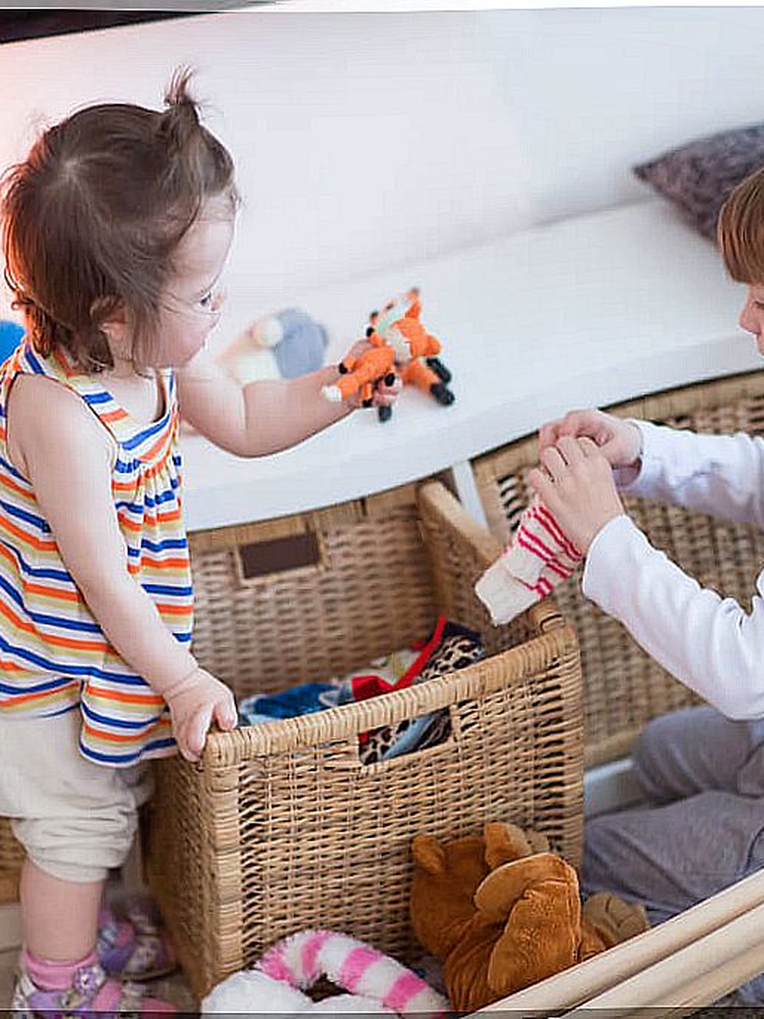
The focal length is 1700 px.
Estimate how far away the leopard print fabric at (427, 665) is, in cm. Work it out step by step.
Edges: (359, 737), (486, 652)
True size ≈ 12.4 cm
Size in pixels = √((486 − 359)² + (737 − 652)²) = 153 px
Distance from the camera = focal length × true size / size in pixels = 1700 × 12.4 / 153 = 137.8 cm
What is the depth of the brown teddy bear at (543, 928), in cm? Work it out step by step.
Edges: (450, 1009), (645, 914)
True size ≈ 17.0 cm
Size in pixels = √((645 − 450)² + (1009 − 914)²) = 217 px
Distance from the camera = focal length × true size / size in pixels = 1700 × 17.0 / 217 = 133.2 cm
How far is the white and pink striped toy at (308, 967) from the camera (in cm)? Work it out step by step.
Edges: (202, 998), (447, 1000)
True size ≈ 19.7 cm
Size in pixels = √((447 − 202)² + (1000 − 998)²) = 245 px
Distance from the camera = focal length × true size / size in pixels = 1700 × 19.7 / 245 = 136.7 cm
